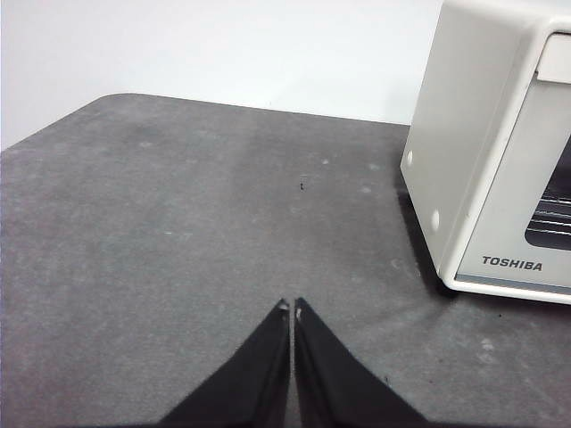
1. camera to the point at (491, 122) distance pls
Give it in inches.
9.5 inches
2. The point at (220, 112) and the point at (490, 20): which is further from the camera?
The point at (220, 112)
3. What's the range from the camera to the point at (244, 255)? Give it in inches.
13.8 inches
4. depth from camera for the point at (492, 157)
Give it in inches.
9.6 inches
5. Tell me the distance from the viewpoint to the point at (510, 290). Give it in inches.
11.9 inches
